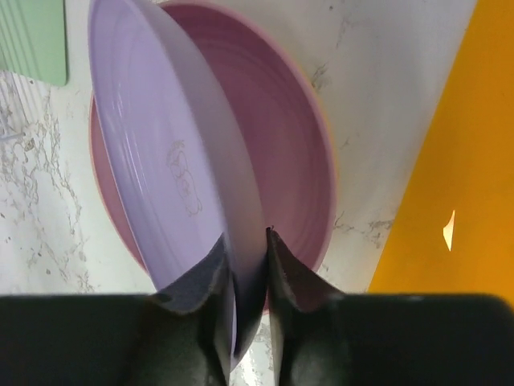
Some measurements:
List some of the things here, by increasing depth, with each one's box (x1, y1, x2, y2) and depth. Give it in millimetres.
orange board: [369, 0, 514, 303], 165 mm
pink plate: [90, 2, 336, 269], 190 mm
green plastic spatula: [0, 0, 67, 86], 283 mm

